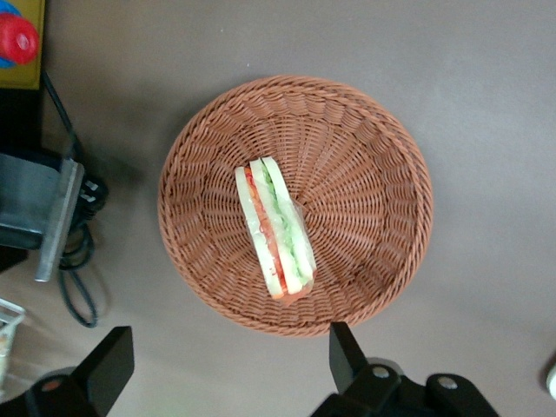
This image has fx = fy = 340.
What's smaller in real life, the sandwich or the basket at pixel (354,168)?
the sandwich
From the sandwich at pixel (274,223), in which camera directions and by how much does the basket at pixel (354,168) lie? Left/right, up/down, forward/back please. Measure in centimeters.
right by 8.8 centimetres; up by 6.0 centimetres; forward by 4.9 centimetres
